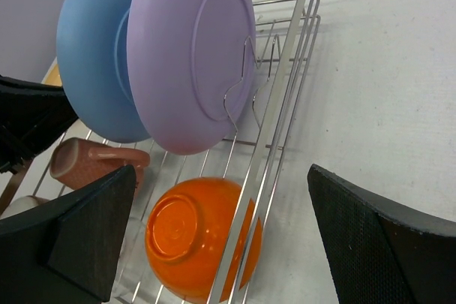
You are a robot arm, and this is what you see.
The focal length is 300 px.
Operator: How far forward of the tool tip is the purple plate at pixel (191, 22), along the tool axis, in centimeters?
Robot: 11.2 cm
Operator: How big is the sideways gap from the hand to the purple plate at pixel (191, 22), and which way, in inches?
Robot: Left 0.8 in
